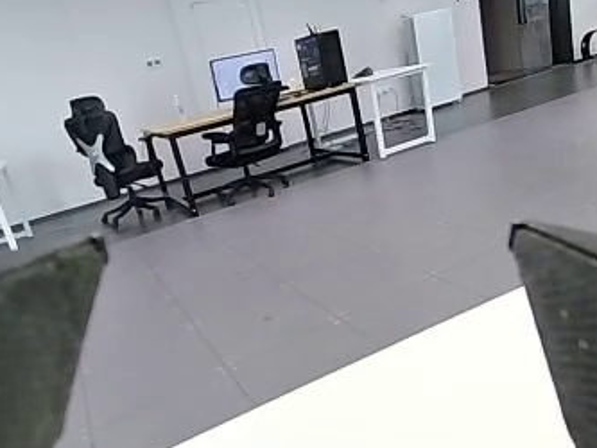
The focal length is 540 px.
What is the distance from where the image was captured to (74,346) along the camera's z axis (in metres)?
0.083

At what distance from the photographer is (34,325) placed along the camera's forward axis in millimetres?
73

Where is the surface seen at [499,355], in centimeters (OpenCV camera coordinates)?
(19.1, 12.5, 52.2)

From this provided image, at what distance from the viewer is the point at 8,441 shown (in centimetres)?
6.7

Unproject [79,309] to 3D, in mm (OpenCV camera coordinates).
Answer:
(-35, 13, 84)

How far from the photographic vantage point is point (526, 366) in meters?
0.502

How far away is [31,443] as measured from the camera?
0.071 m

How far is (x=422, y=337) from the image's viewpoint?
0.575 m

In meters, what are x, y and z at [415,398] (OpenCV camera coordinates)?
(0.104, 0.156, 0.486)

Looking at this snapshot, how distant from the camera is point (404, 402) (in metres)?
0.483

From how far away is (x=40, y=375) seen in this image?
0.074 meters

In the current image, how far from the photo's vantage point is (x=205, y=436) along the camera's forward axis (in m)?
0.483
